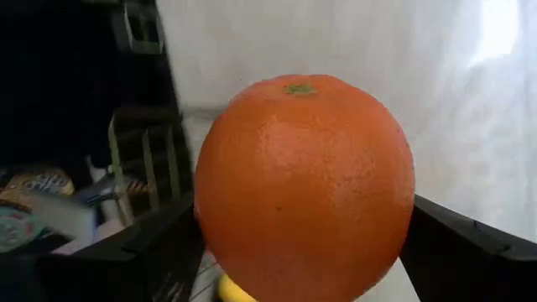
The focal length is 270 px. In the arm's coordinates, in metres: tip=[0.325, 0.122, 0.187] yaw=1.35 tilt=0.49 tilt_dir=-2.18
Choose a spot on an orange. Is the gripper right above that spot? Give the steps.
Orange: pixel (304, 186)
Spot straight below the gripper: (297, 198)
Error right in the picture ~ 0.016 m
Error up in the picture ~ 0.017 m
Picture right, in the arm's axes = (cos(yaw), sin(yaw)) = (cos(1.35), sin(1.35)) = (0.219, 0.976)
Picture up, in the arm's axes = (-sin(yaw), cos(yaw)) = (-0.976, 0.219)
Move = error right * picture right + error up * picture up = 0.016 * (0.219, 0.976) + 0.017 * (-0.976, 0.219) = (-0.013, 0.019) m
Target = tip + move = (0.325, 0.122) + (-0.013, 0.019) = (0.312, 0.141) m
Distance to move = sqrt((-0.013)**2 + 0.019**2) = 0.023 m
Lined up (within 0.02 m)? 0.023 >= 0.02, so no
